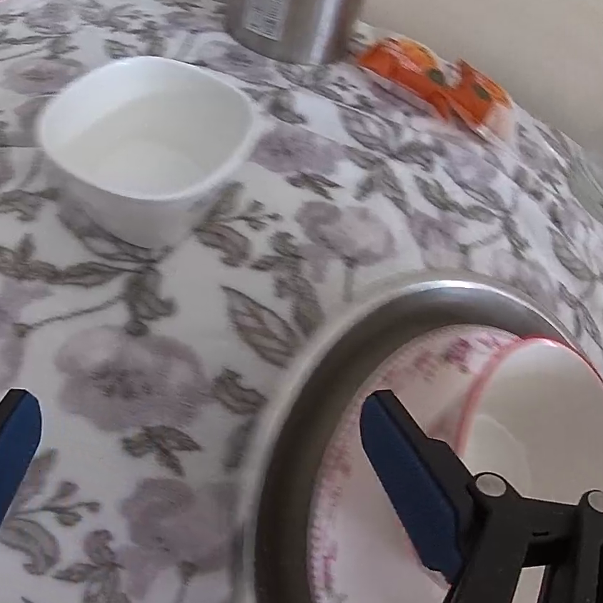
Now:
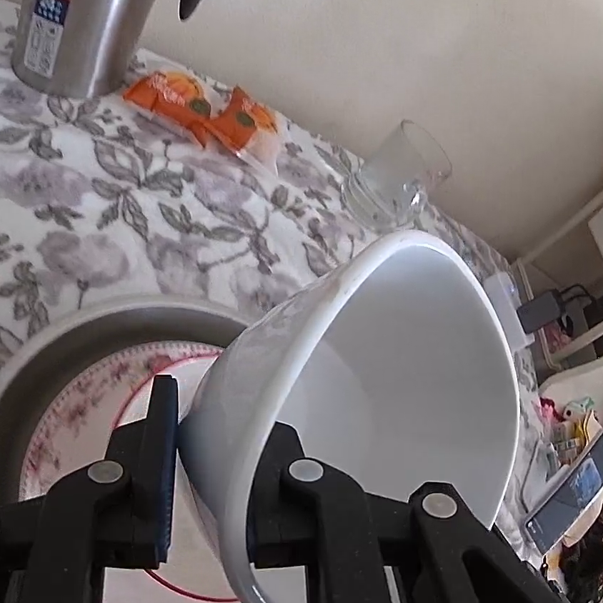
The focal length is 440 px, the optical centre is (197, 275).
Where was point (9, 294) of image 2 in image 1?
[268, 268]
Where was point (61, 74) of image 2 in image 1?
[289, 37]
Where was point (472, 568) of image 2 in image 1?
on the gripper
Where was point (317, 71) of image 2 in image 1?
[530, 46]
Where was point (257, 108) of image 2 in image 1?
[489, 83]
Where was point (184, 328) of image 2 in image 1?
[482, 311]
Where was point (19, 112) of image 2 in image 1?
[249, 74]
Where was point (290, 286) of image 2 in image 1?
[541, 275]
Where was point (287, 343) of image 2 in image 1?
moved
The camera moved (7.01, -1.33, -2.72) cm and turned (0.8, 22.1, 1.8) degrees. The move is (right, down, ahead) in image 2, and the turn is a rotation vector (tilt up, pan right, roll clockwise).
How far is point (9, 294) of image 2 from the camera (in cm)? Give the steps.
Same point in image 1: (268, 268)
Lens distortion: too large to triangulate
Depth by eye ≈ 27.8 cm
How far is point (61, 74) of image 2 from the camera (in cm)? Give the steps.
Same point in image 1: (289, 37)
Lens distortion: too large to triangulate
Depth by eye ≈ 37.5 cm
